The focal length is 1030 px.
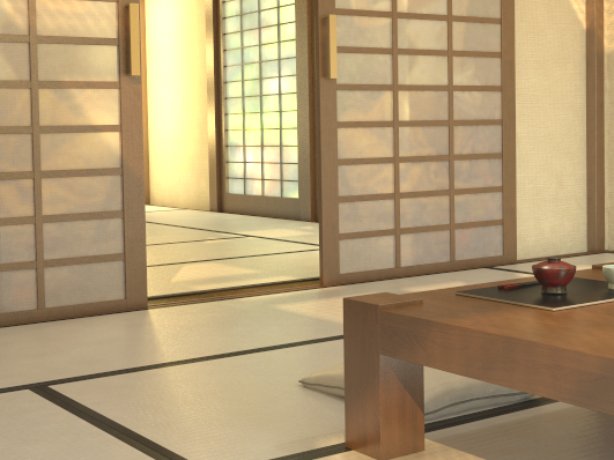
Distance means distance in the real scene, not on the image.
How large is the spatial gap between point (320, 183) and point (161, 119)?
6.02 m

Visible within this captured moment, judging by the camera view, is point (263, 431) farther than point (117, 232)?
No

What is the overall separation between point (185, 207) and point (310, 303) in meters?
6.05

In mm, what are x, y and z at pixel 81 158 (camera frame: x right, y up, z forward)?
(-926, 292, 4165)

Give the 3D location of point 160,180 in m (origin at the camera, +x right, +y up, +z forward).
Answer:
(-1.55, 0.52, 10.73)

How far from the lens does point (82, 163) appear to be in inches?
164

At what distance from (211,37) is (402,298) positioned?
7.58m

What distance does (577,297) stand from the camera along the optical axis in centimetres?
236

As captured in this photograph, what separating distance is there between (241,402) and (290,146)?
19.9 ft

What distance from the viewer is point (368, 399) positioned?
2334 mm

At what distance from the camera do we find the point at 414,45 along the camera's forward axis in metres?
5.17

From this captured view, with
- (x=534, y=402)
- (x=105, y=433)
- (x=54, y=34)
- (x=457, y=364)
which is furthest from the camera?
(x=54, y=34)

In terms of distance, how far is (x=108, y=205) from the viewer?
13.9 feet

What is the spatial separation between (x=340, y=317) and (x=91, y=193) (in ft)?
3.74

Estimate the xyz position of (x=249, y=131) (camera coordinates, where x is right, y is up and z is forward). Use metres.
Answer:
(-0.53, 0.90, 9.29)

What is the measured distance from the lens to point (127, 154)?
428 cm

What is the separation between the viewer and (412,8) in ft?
16.9

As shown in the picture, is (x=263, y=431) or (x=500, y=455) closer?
(x=500, y=455)

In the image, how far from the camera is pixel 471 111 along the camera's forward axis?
543 cm

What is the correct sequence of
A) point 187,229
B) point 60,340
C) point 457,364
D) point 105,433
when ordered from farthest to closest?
point 187,229, point 60,340, point 105,433, point 457,364

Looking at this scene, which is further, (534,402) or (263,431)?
(534,402)

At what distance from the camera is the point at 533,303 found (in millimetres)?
2291

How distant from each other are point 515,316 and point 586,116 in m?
4.20
